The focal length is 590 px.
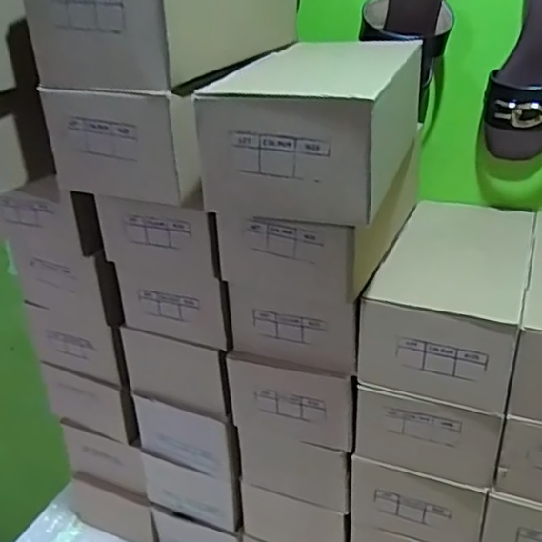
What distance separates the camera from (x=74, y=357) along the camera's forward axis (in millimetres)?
771

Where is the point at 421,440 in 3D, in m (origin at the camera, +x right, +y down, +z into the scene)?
(0.152, 0.171, 0.601)

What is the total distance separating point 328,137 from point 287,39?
0.294 metres

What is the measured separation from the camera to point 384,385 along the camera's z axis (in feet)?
1.951

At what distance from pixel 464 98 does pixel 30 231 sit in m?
0.539

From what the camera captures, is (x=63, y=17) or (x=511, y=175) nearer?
(x=63, y=17)

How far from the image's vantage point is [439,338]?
549mm

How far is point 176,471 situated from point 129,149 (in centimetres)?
47.8

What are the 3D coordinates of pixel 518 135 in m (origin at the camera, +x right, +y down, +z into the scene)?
(0.289, -0.158, 0.701)

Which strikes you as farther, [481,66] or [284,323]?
[481,66]

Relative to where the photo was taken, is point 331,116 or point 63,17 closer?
point 331,116

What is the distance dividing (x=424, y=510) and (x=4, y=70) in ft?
1.997

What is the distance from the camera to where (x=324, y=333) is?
596 millimetres

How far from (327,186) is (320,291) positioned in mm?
146

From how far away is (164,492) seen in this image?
0.825 metres

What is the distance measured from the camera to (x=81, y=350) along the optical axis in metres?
0.764

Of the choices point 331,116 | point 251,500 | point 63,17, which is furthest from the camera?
point 251,500

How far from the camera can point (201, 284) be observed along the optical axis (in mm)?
625

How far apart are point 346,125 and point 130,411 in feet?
1.712

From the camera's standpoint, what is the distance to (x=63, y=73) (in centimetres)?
50.7

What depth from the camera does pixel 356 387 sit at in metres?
0.608

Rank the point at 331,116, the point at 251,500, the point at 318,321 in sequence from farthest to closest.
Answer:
1. the point at 251,500
2. the point at 318,321
3. the point at 331,116

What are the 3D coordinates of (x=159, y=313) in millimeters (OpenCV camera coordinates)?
(-128, 49, 677)
